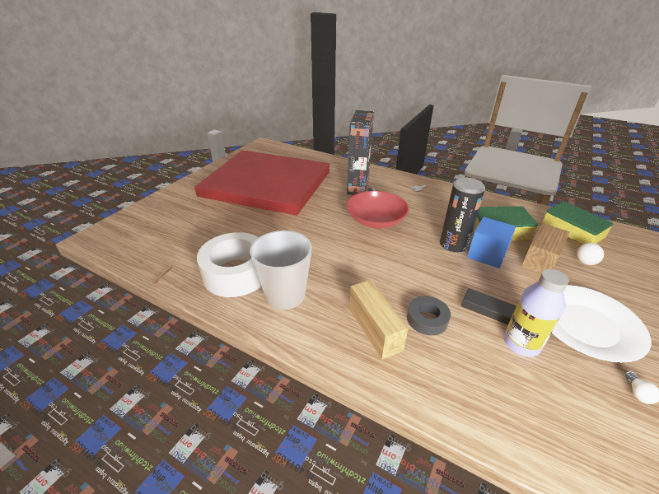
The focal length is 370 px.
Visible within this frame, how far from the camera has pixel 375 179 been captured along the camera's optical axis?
36.64 inches

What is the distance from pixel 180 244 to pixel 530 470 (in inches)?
25.36

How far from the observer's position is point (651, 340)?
53.9 cm

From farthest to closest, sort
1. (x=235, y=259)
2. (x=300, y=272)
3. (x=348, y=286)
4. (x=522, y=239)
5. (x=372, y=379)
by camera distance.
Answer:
1. (x=522, y=239)
2. (x=235, y=259)
3. (x=348, y=286)
4. (x=300, y=272)
5. (x=372, y=379)

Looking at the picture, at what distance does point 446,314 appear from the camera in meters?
0.551

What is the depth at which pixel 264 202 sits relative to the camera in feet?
2.640

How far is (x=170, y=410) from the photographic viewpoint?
1374 millimetres

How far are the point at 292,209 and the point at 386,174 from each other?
0.297 meters

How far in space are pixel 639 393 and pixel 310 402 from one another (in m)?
1.128

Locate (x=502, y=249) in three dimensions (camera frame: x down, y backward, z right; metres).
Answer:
(0.005, -0.641, 0.299)

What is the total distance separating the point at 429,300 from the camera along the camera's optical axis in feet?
1.883

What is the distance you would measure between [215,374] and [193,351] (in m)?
0.165

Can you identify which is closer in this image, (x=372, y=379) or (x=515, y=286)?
(x=372, y=379)

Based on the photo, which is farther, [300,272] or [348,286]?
[348,286]

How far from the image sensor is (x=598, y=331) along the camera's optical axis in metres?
0.546

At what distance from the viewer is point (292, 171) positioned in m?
0.906

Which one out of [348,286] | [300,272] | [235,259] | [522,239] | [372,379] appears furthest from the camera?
[522,239]

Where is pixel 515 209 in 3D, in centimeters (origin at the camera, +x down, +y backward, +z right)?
(-7.6, -74.7, 37.4)

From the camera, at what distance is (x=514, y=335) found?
20.13 inches

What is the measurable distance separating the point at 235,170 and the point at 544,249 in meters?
0.688

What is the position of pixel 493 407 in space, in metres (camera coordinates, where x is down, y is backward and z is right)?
(0.198, -0.456, 0.201)

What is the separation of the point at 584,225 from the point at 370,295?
0.477 m
